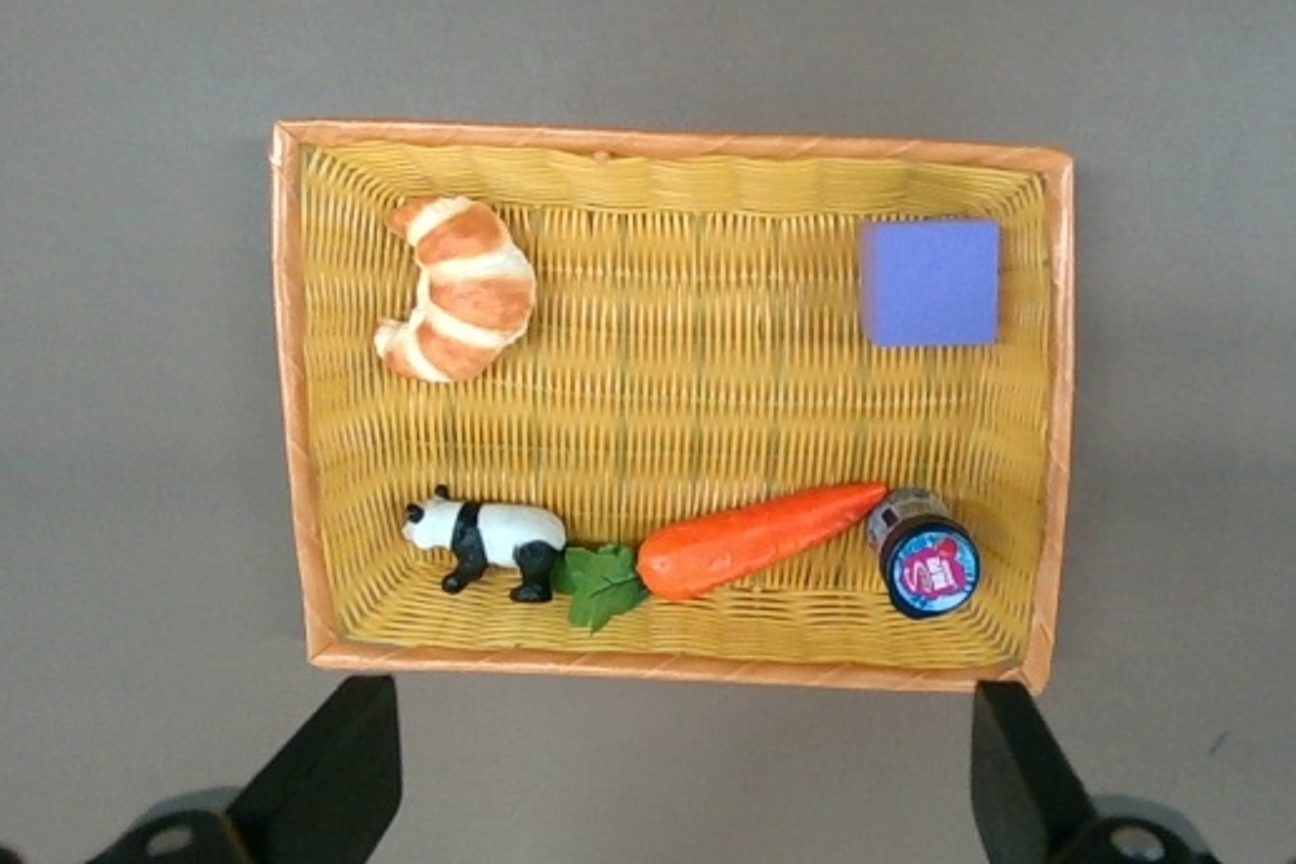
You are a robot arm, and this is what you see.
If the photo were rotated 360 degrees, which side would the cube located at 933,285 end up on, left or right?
right
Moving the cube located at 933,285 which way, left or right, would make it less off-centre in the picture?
left
